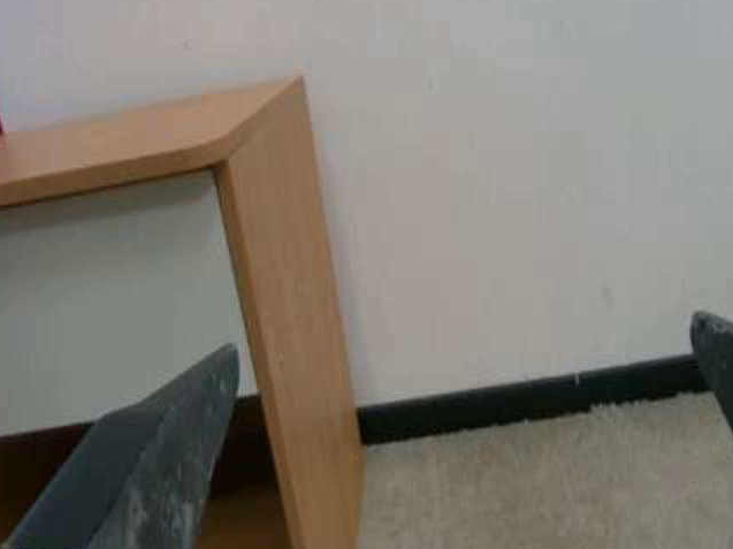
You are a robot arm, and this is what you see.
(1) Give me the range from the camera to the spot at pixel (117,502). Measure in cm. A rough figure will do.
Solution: About 8 cm.
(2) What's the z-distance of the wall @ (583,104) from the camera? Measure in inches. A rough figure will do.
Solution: Estimated at 29 in.
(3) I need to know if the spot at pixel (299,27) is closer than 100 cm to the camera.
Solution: yes
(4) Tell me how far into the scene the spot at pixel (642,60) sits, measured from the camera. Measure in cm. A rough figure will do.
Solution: Roughly 73 cm.
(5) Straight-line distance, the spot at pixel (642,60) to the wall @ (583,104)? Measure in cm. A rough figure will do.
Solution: Straight line: 9 cm.
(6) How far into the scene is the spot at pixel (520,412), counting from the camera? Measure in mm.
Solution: It's 893 mm away.
